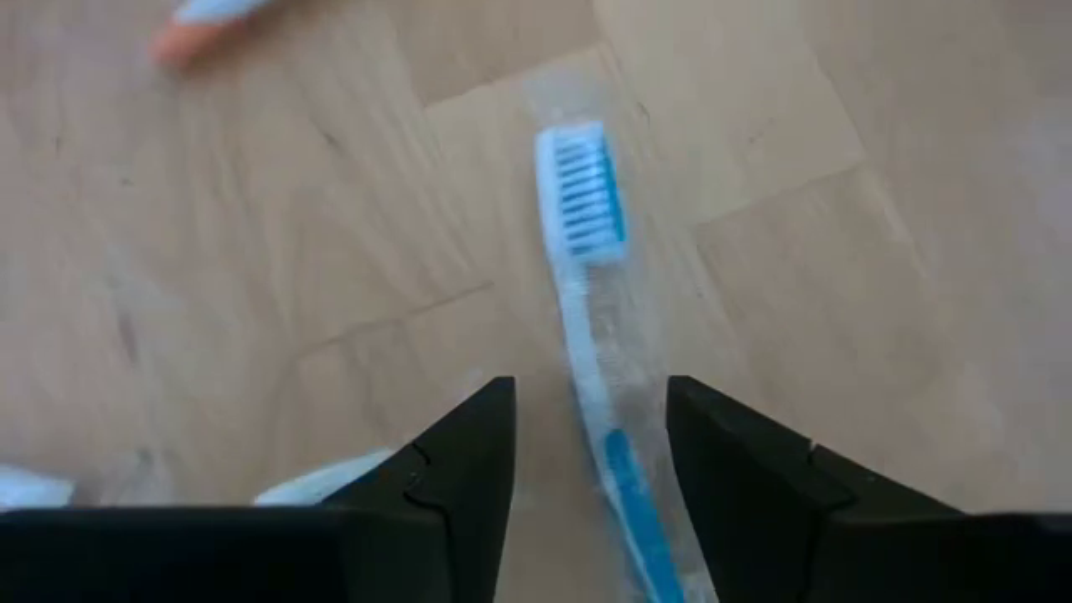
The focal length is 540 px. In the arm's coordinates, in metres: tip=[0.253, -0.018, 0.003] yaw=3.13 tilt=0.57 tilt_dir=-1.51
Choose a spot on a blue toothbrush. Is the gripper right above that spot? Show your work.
Blue toothbrush: at (580, 320)
Where the gripper would land: (589, 397)
Gap right in the picture ≈ -0.002 m
Gap up in the picture ≈ 0.017 m
Picture right, in the arm's axes = (cos(yaw), sin(yaw)) = (cos(3.13), sin(3.13)) = (-1.000, 0.012)
Picture up, in the arm's axes = (-sin(yaw), cos(yaw)) = (-0.012, -1.000)
Move = gap right · picture right + gap up · picture up = -0.002 · (-1.000, 0.012) + 0.017 · (-0.012, -1.000) = (0.002, -0.017) m
Goal = tip + move = (0.253, -0.018) + (0.002, -0.017) = (0.255, -0.035) m
Length of the move = √(0.002² + (-0.017)²) = 0.017 m
Lined up (within 0.02 m)? 0.017 < 0.02, so yes
